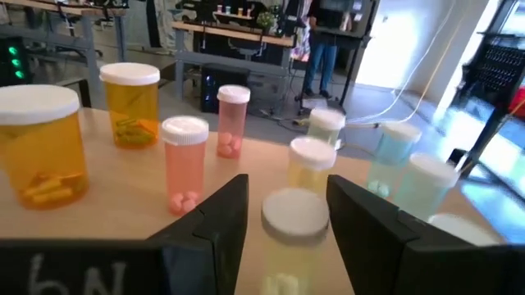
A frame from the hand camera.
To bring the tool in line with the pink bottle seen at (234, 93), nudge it left.
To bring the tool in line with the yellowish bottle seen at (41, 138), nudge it left.
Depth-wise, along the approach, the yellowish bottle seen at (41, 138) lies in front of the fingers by 41 mm.
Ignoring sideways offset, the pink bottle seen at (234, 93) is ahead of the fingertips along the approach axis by 129 mm.
